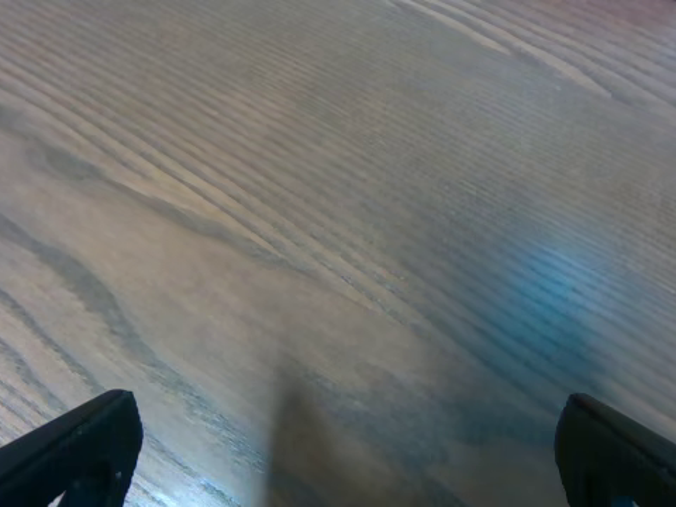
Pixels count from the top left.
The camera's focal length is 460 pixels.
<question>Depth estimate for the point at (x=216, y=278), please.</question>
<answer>7.7 in</answer>
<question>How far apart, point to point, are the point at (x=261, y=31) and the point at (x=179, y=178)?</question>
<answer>4.4 in</answer>
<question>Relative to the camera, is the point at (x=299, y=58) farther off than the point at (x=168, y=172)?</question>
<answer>yes</answer>
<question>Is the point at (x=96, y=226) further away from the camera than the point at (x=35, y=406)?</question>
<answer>yes</answer>
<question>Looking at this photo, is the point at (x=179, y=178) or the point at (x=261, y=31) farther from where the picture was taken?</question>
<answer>the point at (x=261, y=31)</answer>
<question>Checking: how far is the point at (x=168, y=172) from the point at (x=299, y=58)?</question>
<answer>4.0 in</answer>
